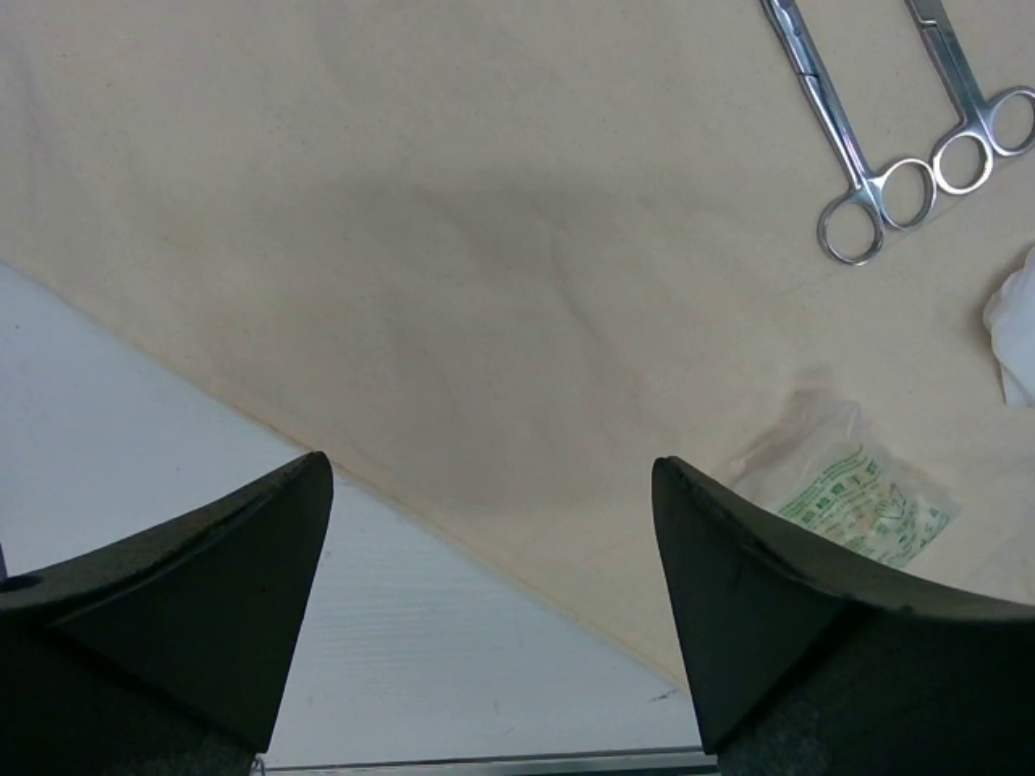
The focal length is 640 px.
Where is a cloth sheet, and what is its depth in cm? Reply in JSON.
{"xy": [487, 246], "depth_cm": 26.0}
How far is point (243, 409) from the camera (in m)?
0.270
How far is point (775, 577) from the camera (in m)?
0.080
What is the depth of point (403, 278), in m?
0.260
